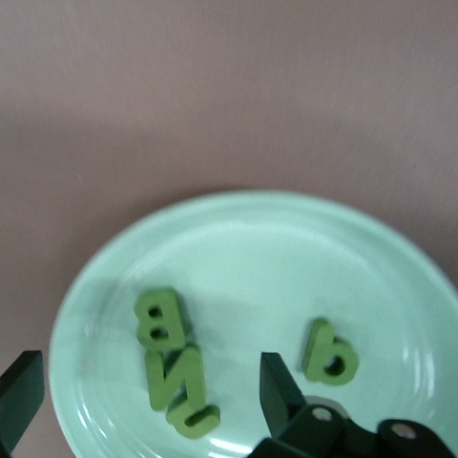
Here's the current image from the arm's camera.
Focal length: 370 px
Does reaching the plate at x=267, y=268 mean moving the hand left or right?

right

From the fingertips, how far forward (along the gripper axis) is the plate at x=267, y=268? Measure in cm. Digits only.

1.8

